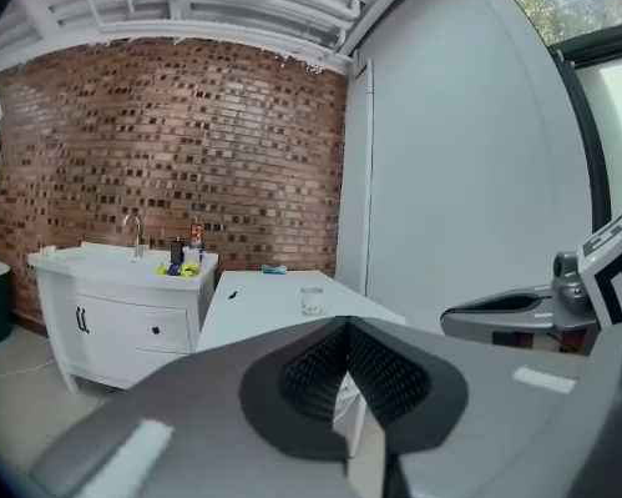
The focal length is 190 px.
Prompt: What's farther from the viewpoint: pixel column 360, row 53 or pixel column 497, row 96?
Response: pixel column 360, row 53

Prompt: What's the distance between pixel column 283, row 197 and pixel column 497, row 96?
Response: 126.9 cm

Prompt: From the camera, how far is pixel column 283, row 197?
Response: 127.6 cm

Prompt: Any idea how far pixel column 271, row 81 is from pixel column 241, row 242?
Response: 121.9 cm

Prompt: From this vantage point, how far off is pixel column 271, row 81?
Response: 111.4 cm

